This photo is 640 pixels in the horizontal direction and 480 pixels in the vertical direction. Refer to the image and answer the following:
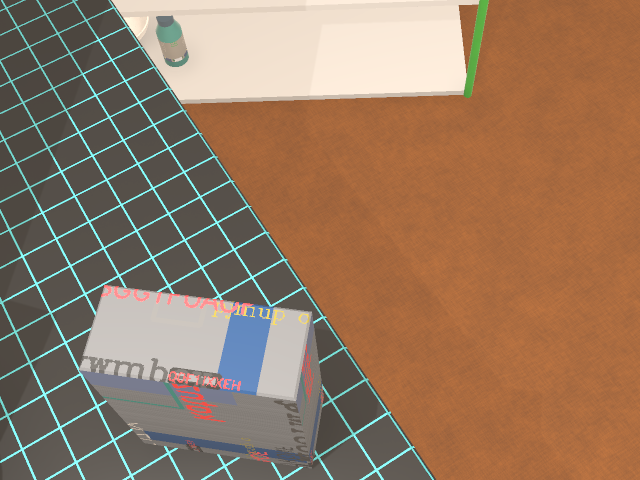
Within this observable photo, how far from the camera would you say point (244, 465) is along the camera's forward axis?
334 millimetres

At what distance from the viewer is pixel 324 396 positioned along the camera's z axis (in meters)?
0.346

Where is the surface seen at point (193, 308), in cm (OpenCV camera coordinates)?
(-4.1, 2.2, 26.8)

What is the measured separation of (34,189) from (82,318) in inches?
3.02

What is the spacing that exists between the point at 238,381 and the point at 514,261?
1.143 metres

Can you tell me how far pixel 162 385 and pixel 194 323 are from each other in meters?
0.022

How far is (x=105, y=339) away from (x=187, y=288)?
110mm

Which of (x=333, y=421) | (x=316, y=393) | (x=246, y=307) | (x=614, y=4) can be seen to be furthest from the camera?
(x=614, y=4)

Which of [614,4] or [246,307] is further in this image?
[614,4]

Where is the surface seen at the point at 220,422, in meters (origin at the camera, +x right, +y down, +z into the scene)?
(-0.035, 0.064, 0.290)

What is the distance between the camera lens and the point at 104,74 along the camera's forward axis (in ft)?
1.430

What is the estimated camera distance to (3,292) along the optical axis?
0.377m

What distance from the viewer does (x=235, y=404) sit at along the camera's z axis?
0.875 ft

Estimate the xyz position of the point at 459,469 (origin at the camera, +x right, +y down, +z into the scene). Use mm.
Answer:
(202, 333, 1191)

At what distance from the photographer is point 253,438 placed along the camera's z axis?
0.994 ft

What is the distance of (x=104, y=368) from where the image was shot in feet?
0.852

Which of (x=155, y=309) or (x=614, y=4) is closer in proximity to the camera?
(x=155, y=309)

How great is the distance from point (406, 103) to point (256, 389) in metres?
1.302

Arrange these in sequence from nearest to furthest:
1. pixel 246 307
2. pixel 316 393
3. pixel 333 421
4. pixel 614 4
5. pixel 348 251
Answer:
pixel 246 307 → pixel 316 393 → pixel 333 421 → pixel 348 251 → pixel 614 4

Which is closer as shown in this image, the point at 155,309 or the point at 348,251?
the point at 155,309

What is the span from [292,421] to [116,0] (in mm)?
1199

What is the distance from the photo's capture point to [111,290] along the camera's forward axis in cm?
27.3

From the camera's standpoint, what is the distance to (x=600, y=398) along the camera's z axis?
1231mm
